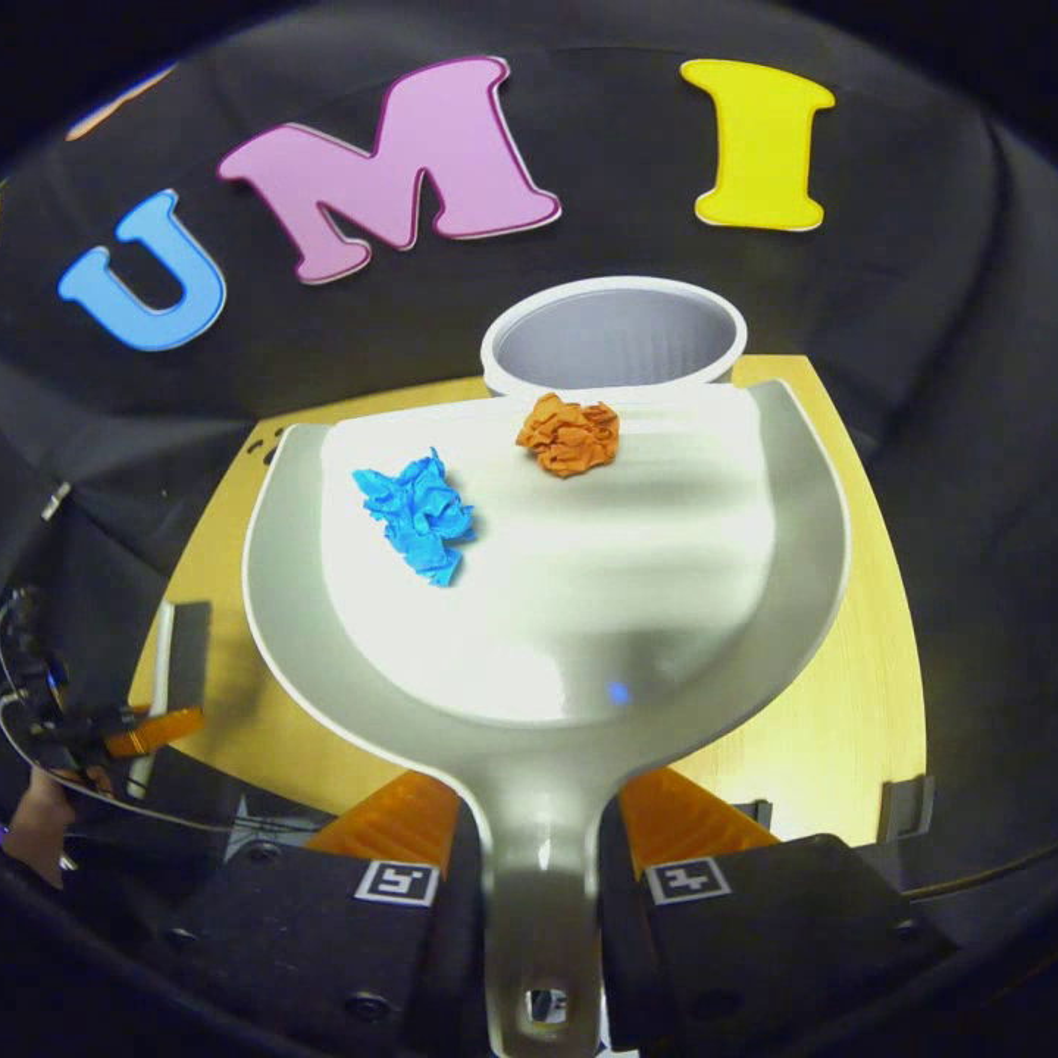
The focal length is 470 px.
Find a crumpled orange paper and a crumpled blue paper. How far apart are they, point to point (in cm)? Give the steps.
Crumpled orange paper: at (569, 434), depth ≈ 15.5 cm
Crumpled blue paper: at (419, 515), depth ≈ 15.4 cm
Gap in the image plane ≈ 5.9 cm
Depth gap = 15.5 - 15.4 = 0.1 cm
Distance = √(gap in the image plane² + depth gap²) = √(5.9² + 0.1²) = 5.9 cm
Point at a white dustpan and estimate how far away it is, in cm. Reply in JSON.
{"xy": [548, 588], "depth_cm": 15.0}
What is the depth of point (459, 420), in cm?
16.8
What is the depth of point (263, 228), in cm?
32.4
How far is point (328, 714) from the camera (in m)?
0.112
